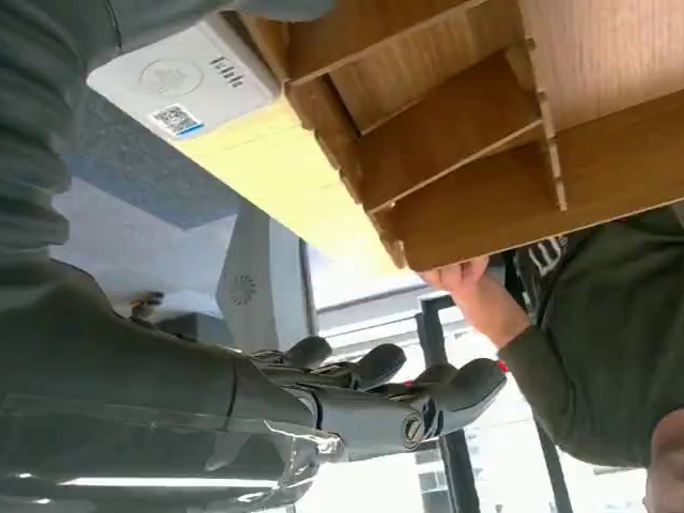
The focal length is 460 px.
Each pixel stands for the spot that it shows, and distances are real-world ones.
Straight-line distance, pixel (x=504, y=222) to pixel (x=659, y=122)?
0.099 meters.
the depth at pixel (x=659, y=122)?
0.240 meters.
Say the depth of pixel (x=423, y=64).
0.238 meters.
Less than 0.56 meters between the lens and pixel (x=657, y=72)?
Yes.
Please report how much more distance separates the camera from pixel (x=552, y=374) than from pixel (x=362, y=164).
0.523 meters.
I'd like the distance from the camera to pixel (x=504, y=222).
0.263 meters.
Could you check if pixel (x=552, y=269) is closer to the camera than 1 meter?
Yes.
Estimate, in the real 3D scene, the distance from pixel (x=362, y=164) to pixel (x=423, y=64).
0.061 meters.
